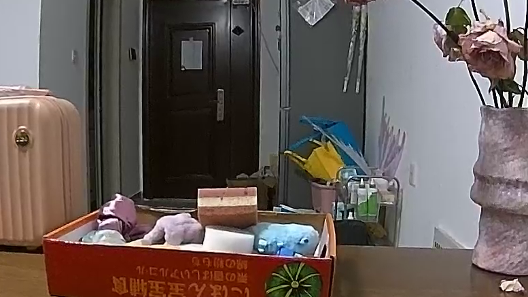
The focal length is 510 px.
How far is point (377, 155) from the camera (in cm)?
273.4
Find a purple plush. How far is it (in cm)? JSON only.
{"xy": [177, 229], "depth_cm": 63.7}
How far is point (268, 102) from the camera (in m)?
4.928
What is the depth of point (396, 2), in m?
2.161
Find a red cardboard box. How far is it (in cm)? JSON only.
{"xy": [272, 287], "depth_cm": 52.0}
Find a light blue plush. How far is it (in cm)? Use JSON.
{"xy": [272, 238], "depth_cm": 59.1}
